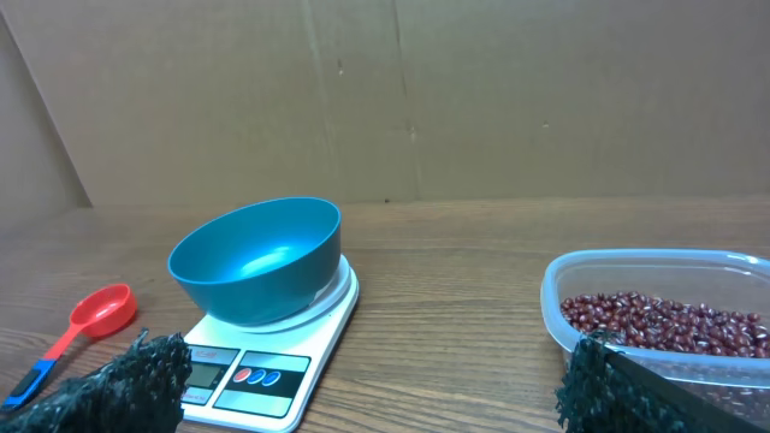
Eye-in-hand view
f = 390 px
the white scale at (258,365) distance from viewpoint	33.6 cm
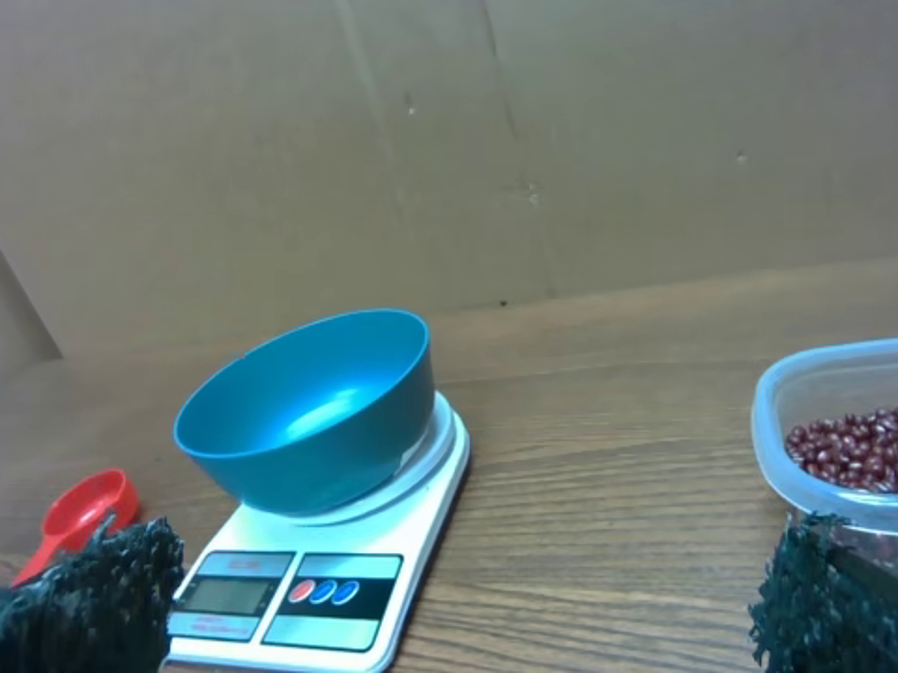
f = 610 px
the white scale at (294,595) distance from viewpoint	33.4 cm
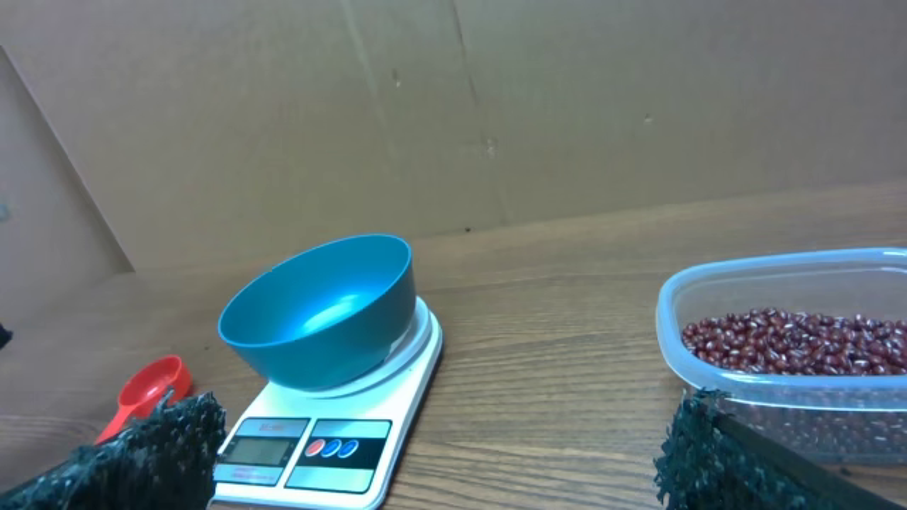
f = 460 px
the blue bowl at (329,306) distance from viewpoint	46.5 cm
